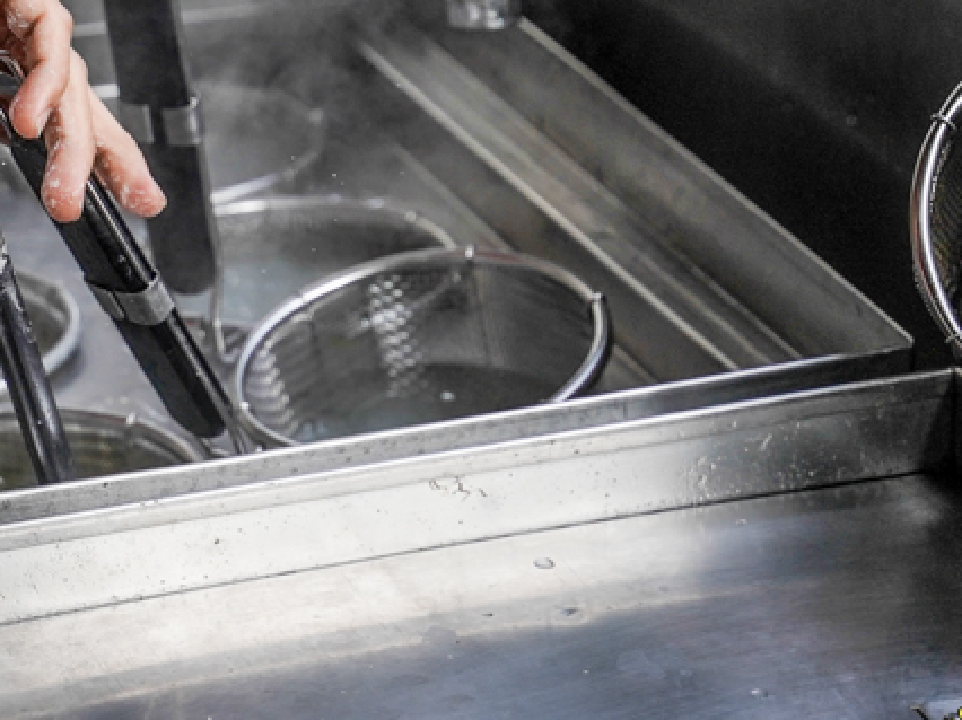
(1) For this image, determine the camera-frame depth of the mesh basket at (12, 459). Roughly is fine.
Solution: Roughly 1.13 metres.
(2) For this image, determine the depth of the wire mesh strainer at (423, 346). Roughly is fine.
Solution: Roughly 1.20 metres.
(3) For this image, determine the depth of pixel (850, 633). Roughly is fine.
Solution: Roughly 0.98 metres.
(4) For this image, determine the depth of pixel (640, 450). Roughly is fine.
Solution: Roughly 1.04 metres.
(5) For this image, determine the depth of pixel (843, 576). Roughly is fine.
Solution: Roughly 1.01 metres.
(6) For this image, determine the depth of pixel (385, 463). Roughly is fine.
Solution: Roughly 1.02 metres.
